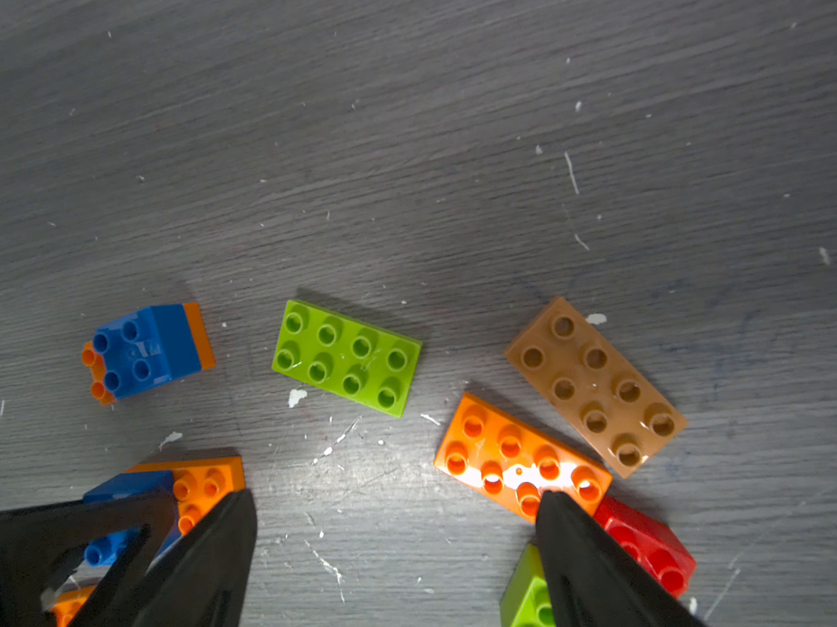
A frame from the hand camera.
[request] If the camera rolled a full turn around its lens axis, which side of the image would the blue brick near (x=146, y=345) be on, right or left?
[reply] Left.
[request] If this photo were flipped vertically, which side would the blue brick near (x=146, y=345) be on, right or left?
[reply] Left.
[request] If I put my fingers on the right side of the green brick near (x=339, y=354), from the camera's view, are they between the green brick near (x=339, y=354) and the slanted orange brick near (x=495, y=454)?
[reply] Yes.
